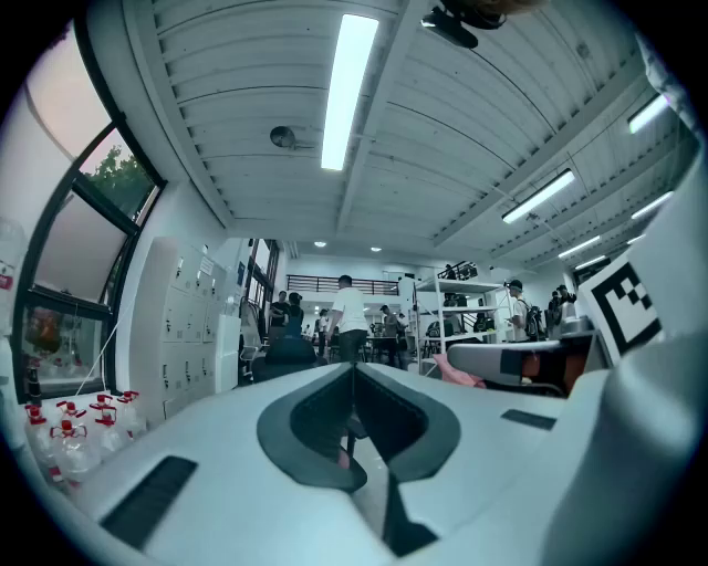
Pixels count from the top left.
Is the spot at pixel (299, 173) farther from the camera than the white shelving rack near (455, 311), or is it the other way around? white shelving rack near (455, 311)
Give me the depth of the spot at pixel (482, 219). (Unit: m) 2.39
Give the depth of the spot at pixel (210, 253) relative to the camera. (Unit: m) 2.04
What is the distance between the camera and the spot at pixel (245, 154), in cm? 137
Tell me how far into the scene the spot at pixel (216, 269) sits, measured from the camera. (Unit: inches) 64
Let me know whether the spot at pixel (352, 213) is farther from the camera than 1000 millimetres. yes
